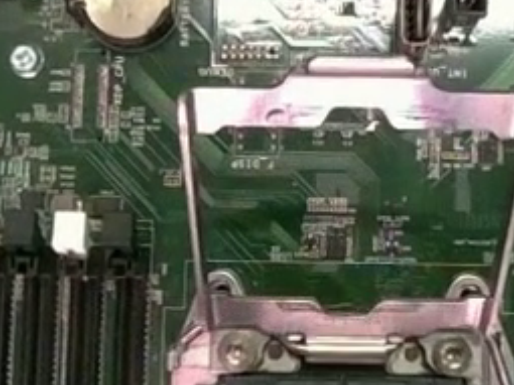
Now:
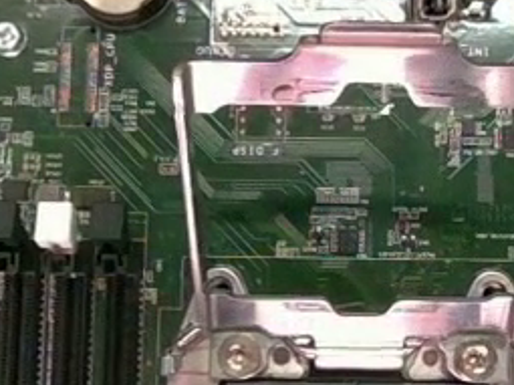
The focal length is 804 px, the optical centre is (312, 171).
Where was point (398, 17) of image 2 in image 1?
[383, 42]
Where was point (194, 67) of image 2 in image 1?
[196, 93]
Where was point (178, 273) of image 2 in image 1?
[181, 275]
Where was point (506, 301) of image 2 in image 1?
[480, 301]
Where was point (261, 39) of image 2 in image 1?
[257, 61]
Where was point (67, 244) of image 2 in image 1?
[81, 250]
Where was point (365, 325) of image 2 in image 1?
[352, 323]
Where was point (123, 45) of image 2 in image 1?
[132, 66]
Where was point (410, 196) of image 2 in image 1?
[393, 206]
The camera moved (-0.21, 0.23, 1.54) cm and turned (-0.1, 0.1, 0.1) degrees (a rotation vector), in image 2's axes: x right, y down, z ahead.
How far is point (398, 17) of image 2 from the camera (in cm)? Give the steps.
Match in image 1: (383, 42)
Lens distortion: small
Corrected for the turn = (383, 42) rotated by (0.1, -0.1, -0.1) degrees = (381, 40)
Parallax in y = 40 - 17 = 23 px
Pixels from centre = 40 - 171 = -131 px
Depth = (focal length × move down - pixels from centre × move ahead) / parallax = (804 × 0.23 - (-131) × 1.54) / 23 = (184.92 - (-201.74)) / 23 = 386.66 / 23 = 16.8 cm
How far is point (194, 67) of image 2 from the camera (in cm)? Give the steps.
Match in image 1: (196, 93)
Lens distortion: small
Corrected for the turn = (196, 93) rotated by (0.1, -0.1, -0.1) degrees = (194, 92)
Parallax in y = 92 - 67 = 25 px
Pixels from centre = 92 - 171 = -79 px
Depth = (focal length × move down - pixels from centre × move ahead) / parallax = (804 × 0.23 - (-79) × 1.54) / 25 = (184.92 - (-121.66)) / 25 = 306.58 / 25 = 12.3 cm
